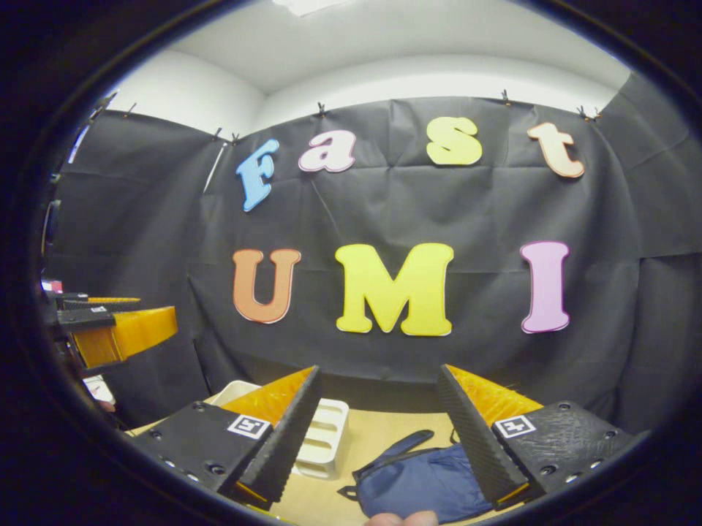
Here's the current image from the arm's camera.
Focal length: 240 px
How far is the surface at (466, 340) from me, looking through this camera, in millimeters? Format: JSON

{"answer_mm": 586}

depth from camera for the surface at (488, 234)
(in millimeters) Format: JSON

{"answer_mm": 599}

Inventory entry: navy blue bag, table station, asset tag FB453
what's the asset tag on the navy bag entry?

The asset tag is FB453.

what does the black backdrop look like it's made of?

Creased black fabric

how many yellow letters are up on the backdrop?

There are two yellow letters on the backdrop.

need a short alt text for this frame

Fisheye view of gripper jaws over a table, facing a black backdrop with colourful letters spelling "Fast UMI".

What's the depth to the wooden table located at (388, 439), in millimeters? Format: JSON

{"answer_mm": 506}

